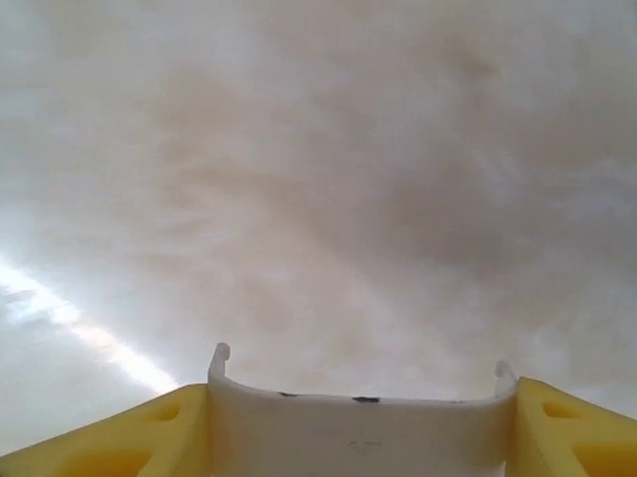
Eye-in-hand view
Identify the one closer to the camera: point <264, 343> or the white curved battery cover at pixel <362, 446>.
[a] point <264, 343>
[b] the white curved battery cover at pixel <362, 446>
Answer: [b] the white curved battery cover at pixel <362, 446>
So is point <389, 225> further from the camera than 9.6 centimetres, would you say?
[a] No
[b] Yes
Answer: [b] Yes
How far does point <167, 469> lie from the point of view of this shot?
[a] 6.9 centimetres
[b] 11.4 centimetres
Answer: [a] 6.9 centimetres
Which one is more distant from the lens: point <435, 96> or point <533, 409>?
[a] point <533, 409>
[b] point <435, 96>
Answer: [b] point <435, 96>
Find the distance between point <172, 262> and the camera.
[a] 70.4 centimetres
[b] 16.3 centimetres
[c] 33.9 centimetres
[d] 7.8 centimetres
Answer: [b] 16.3 centimetres
